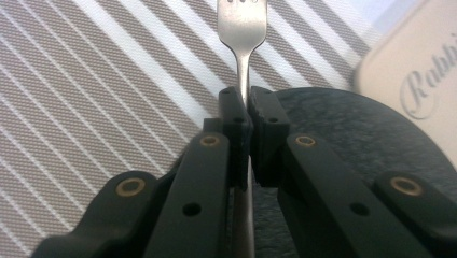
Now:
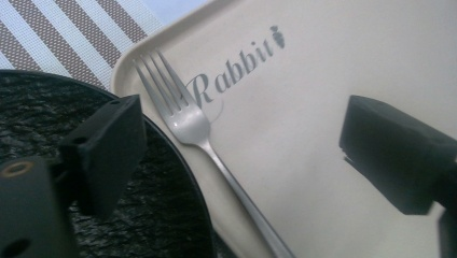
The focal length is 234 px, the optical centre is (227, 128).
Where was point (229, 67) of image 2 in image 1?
[435, 61]
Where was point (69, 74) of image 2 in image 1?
[309, 84]
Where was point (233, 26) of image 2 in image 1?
[433, 18]
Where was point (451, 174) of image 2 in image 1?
on the gripper
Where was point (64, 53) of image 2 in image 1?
[298, 61]
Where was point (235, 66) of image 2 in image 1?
[440, 59]
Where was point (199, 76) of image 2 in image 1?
[412, 73]
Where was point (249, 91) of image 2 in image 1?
[456, 83]
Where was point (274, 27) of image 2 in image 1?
out of view
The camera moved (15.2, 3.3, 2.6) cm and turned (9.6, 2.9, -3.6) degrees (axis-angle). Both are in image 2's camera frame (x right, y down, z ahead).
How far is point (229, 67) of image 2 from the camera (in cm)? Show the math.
Same point in image 1: (435, 61)
Lens distortion: small
Without the rotation = (435, 61) rotated by (-9.6, -2.9, 3.6) degrees = (412, 115)
Parallax in x = 412 - 229 = 183 px
Pixels from centre = 412 - 227 = 185 px
Depth = (focal length × move right - pixels from centre × move ahead) / parallax = (234 × 15.2 - 185 × 2.6) / 183 = (3556.8 - 481) / 183 = 3075.8 / 183 = 16.8 cm
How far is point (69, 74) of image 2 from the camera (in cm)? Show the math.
Same point in image 1: (309, 84)
Lens distortion: small
Without the rotation = (309, 84) rotated by (-9.6, -2.9, 3.6) degrees = (296, 129)
Parallax in x = 296 - 69 = 227 px
Pixels from centre = 296 - 227 = 69 px
Depth = (focal length × move right - pixels from centre × move ahead) / parallax = (234 × 15.2 - 69 × 2.6) / 227 = (3556.8 - 179.4) / 227 = 3377.4 / 227 = 14.9 cm
